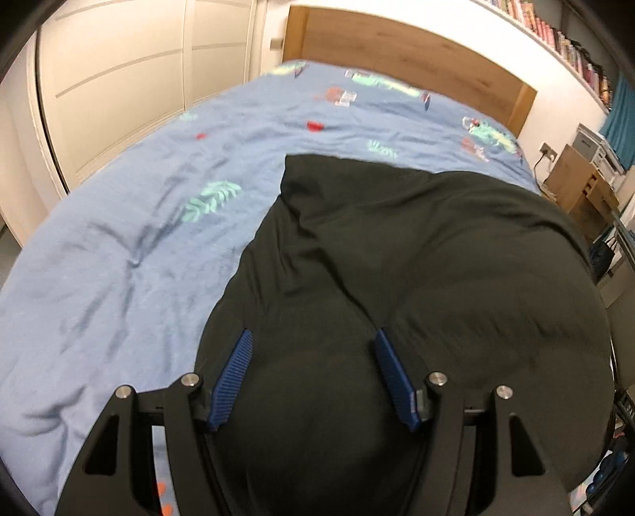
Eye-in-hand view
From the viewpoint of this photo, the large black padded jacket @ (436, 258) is 135 mm away.
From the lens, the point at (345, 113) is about 622 mm away.
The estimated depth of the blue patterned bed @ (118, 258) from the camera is 217 mm.
